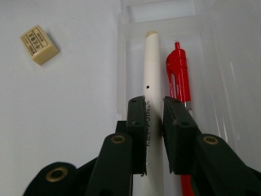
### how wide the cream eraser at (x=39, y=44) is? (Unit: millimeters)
22mm, roughly.

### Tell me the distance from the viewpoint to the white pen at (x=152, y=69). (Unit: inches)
That's 3.9in.

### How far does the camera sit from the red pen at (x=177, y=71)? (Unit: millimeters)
Looks like 134mm.

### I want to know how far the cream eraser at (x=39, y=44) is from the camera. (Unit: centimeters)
Looks like 16.2cm.

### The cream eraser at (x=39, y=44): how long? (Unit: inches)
Best guess, 1.4in.

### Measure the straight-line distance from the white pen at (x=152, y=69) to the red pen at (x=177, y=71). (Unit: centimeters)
approx 4.1cm

